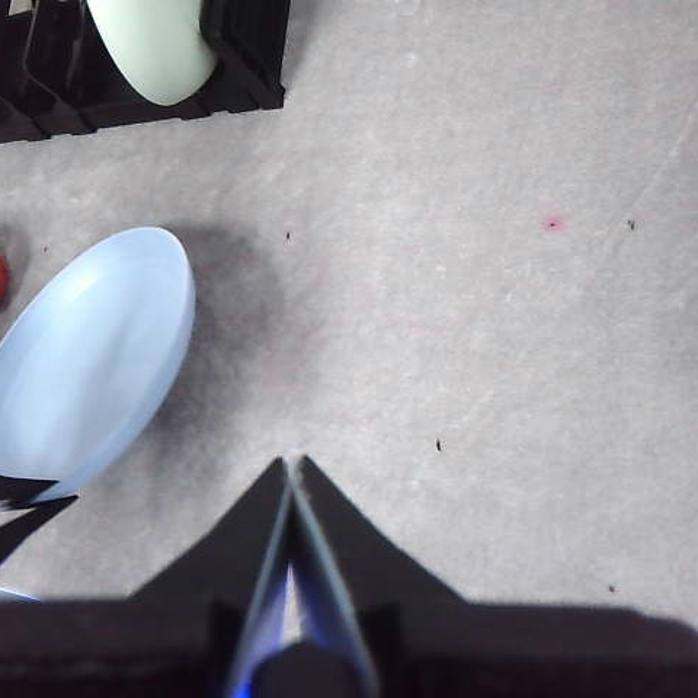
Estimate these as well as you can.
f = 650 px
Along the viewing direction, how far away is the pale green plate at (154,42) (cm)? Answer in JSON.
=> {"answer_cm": 35}
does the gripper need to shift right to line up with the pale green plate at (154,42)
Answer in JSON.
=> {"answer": false}
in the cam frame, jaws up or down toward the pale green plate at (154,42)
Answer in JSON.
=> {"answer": "up"}
